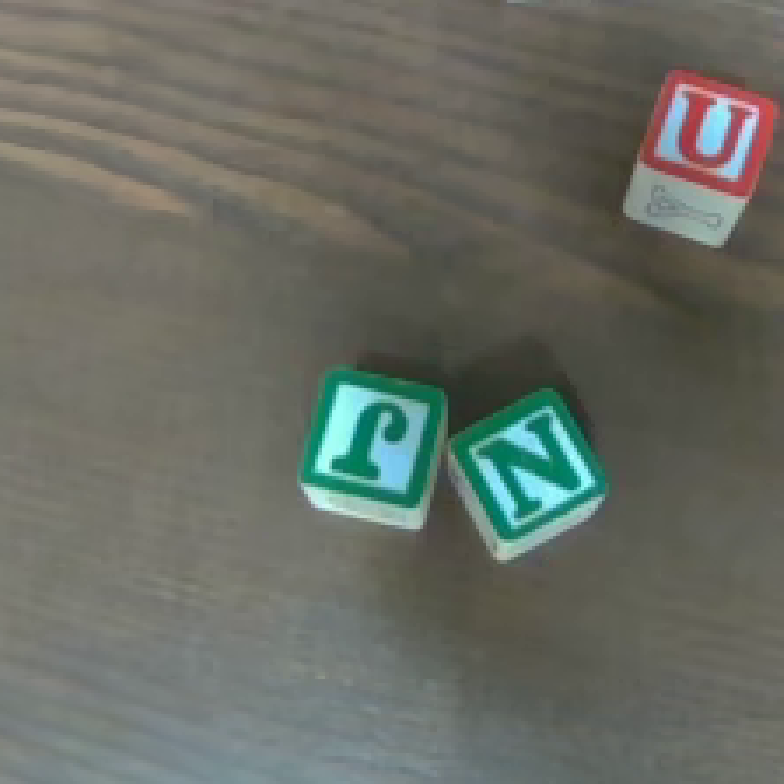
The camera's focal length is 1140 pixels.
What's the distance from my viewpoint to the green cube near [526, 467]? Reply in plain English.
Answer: The camera is 26.8 cm from the green cube near [526, 467].
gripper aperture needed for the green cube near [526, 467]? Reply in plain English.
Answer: Somewhere near 3.1 cm.
